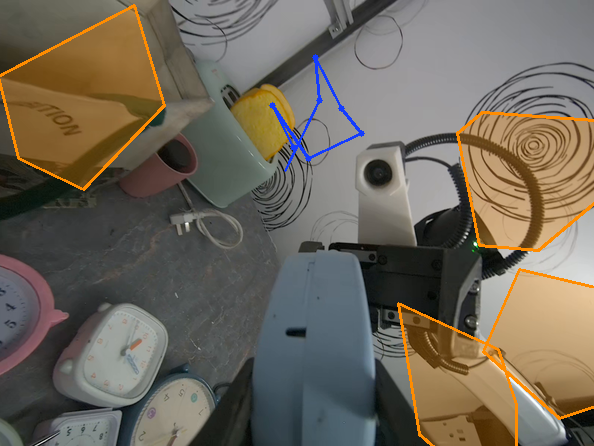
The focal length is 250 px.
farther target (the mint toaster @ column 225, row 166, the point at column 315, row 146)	the point at column 315, row 146
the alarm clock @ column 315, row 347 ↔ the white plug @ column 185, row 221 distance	16.8in
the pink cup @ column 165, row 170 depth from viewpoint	14.5in
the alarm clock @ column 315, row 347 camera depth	3.2in
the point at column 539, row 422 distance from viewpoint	11.0in
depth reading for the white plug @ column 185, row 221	17.9in
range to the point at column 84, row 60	11.7in
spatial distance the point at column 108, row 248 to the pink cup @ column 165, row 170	4.9in
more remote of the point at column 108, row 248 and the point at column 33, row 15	the point at column 108, row 248
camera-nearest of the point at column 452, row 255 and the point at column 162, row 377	the point at column 452, row 255
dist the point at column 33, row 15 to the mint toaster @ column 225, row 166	11.0in
